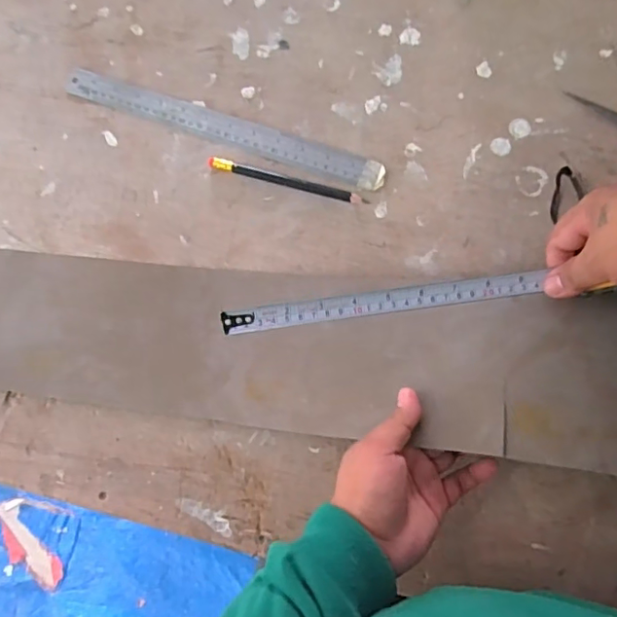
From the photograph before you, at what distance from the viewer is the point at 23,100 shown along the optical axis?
22.25 inches

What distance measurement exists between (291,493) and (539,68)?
44.2cm

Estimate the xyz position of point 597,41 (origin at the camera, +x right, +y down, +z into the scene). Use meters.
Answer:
(0.258, -0.238, 0.492)

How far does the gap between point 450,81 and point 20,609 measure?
1464 mm

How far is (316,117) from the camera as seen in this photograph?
52.2 cm

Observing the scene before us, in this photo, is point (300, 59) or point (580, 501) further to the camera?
point (300, 59)

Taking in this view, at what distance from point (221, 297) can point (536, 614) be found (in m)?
0.344

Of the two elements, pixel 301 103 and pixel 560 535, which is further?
pixel 301 103

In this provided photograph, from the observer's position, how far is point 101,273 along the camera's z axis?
531 millimetres

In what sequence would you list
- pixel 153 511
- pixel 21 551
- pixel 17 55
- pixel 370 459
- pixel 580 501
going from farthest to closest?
pixel 21 551, pixel 17 55, pixel 153 511, pixel 580 501, pixel 370 459

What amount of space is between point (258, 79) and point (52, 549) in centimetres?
123.0

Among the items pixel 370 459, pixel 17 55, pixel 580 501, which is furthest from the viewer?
pixel 17 55

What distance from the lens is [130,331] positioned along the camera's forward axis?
20.37 inches

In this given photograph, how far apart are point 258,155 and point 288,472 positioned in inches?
11.60

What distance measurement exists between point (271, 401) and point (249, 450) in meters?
0.056

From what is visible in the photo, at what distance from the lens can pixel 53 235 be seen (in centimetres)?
54.9

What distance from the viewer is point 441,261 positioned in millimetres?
491

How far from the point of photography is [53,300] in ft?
1.759

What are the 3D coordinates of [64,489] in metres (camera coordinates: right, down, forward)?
(-0.232, 0.172, 0.524)

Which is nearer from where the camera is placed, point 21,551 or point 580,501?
point 580,501

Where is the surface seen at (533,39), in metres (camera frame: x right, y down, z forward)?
(0.204, -0.244, 0.500)

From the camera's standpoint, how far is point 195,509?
503mm

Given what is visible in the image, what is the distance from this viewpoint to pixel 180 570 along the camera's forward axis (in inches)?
49.06
